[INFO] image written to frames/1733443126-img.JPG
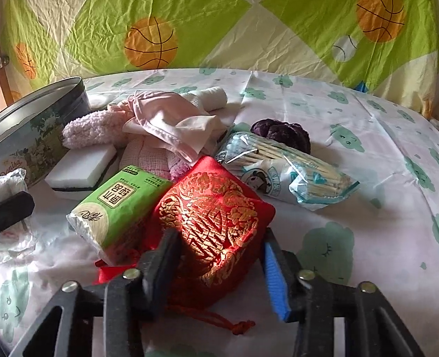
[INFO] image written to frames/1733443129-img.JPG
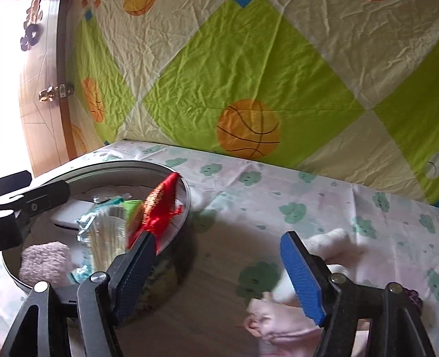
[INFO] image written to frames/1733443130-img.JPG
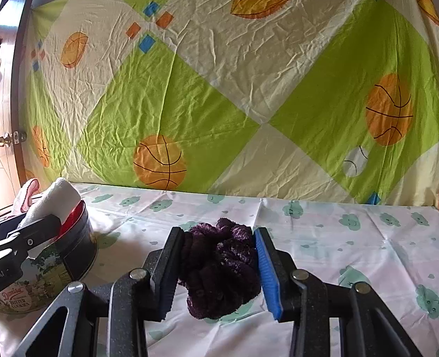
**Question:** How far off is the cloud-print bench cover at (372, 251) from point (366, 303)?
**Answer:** Looks like 273mm.

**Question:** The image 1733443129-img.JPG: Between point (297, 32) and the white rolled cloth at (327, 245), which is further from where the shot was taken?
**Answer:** Probably point (297, 32).

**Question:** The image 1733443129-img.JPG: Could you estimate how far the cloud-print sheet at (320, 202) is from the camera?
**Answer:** 352mm from the camera.

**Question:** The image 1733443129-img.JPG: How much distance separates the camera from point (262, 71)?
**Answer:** Point (262, 71) sits about 377mm away.

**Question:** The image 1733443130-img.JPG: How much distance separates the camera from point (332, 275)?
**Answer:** It's about 224mm away.

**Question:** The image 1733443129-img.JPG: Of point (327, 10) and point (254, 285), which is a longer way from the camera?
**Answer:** Looks like point (327, 10).

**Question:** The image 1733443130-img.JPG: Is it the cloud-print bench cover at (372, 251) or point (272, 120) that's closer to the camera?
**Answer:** The cloud-print bench cover at (372, 251) is the nearer one.

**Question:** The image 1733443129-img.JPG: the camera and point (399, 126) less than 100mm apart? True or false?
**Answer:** false

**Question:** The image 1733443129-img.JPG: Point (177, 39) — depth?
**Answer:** Roughly 417mm from the viewpoint.

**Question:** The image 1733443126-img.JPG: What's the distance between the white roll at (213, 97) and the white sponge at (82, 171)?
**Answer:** The distance is about 189mm.

